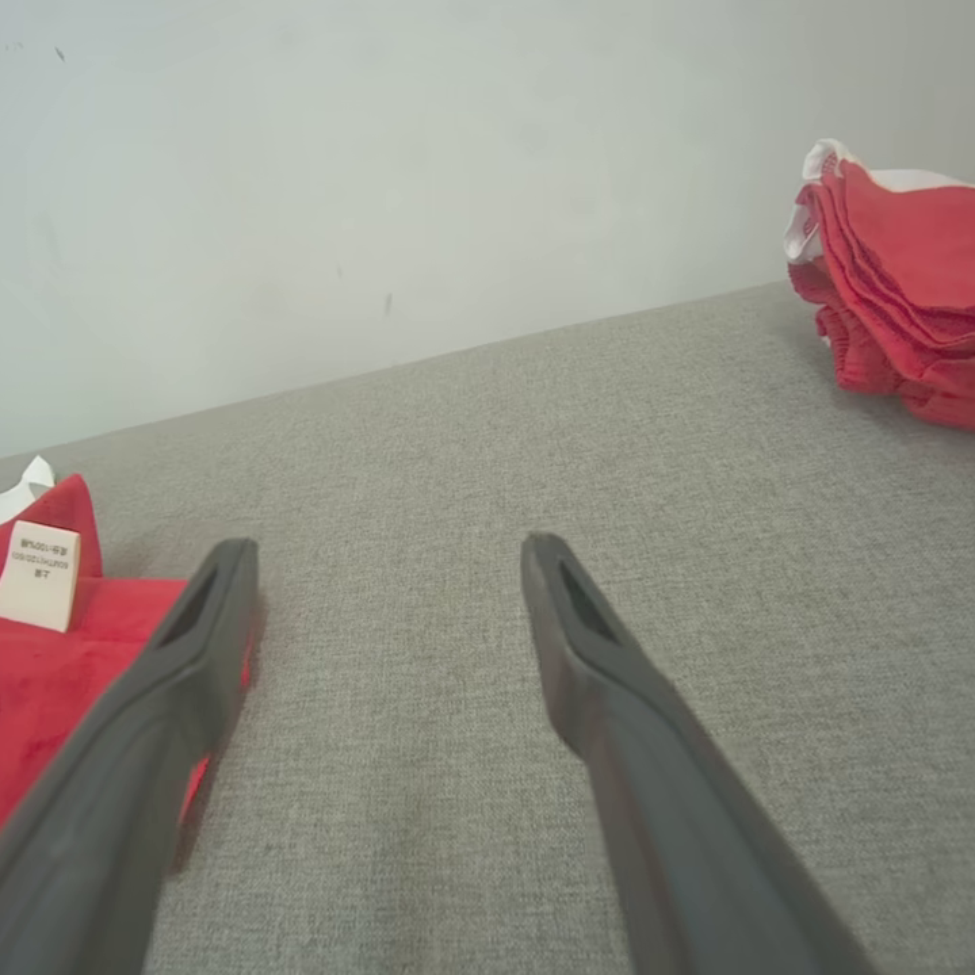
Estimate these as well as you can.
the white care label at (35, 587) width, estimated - 2.5 centimeters
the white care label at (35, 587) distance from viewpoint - 21.2 centimeters
